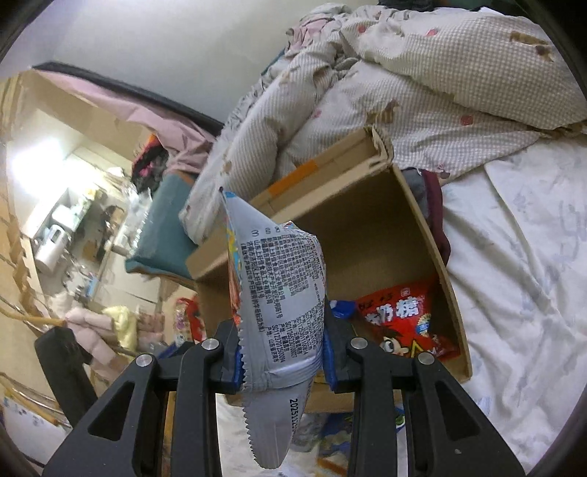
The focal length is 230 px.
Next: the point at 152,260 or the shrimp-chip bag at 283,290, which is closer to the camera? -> shrimp-chip bag at 283,290
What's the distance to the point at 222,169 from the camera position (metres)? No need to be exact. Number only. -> 0.46
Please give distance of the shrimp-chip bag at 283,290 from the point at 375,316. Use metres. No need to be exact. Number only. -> 0.17
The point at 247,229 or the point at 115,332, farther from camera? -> point at 115,332
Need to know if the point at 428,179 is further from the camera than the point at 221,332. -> Yep
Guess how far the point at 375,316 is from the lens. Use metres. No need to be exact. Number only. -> 0.21
